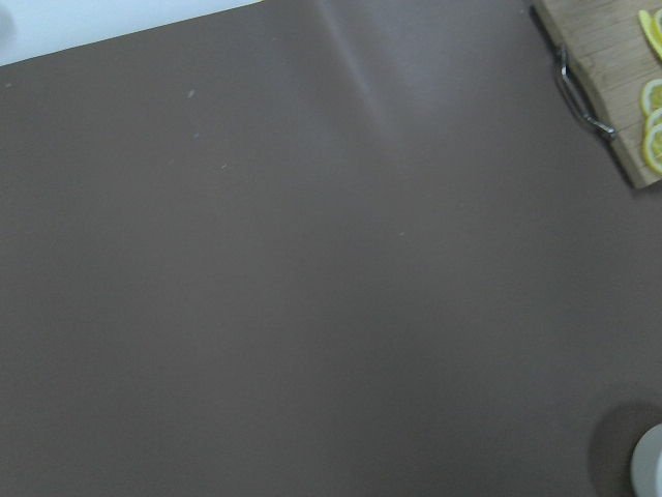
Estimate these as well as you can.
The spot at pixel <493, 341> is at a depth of 462mm.
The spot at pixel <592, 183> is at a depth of 509mm.
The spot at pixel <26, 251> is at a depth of 412mm.
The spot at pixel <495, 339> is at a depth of 463mm.
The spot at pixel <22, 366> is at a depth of 397mm.
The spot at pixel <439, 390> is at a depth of 445mm.
